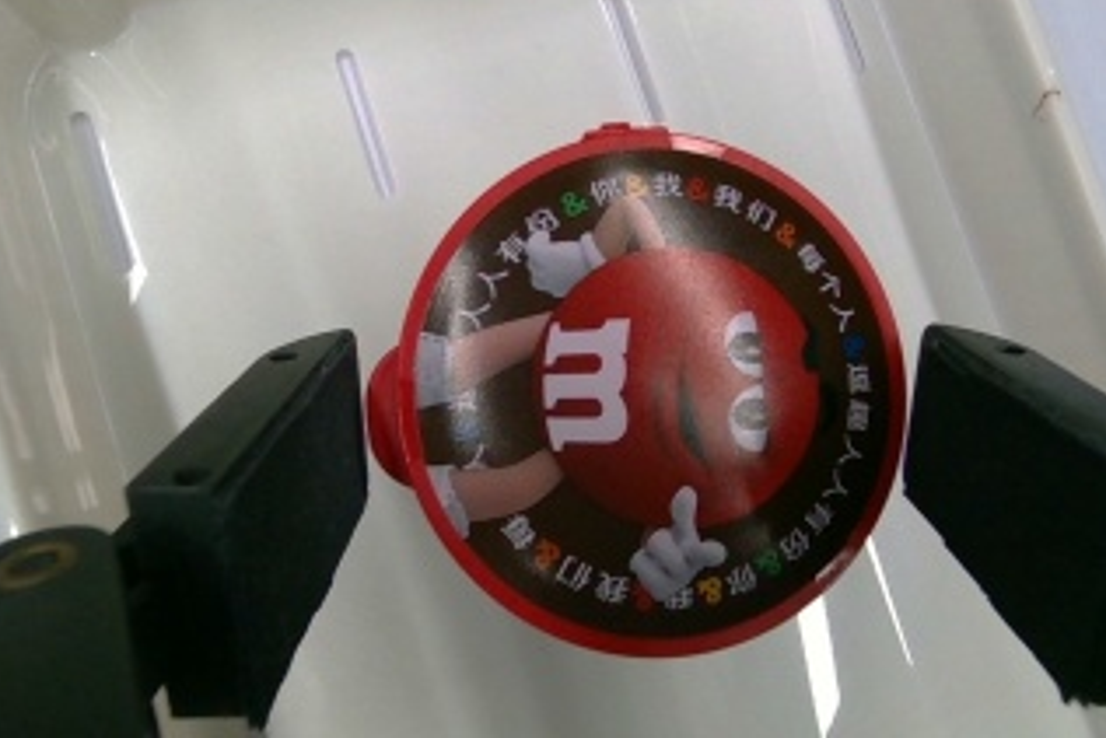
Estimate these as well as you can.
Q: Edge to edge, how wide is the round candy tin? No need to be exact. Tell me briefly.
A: Approximately 55 millimeters.
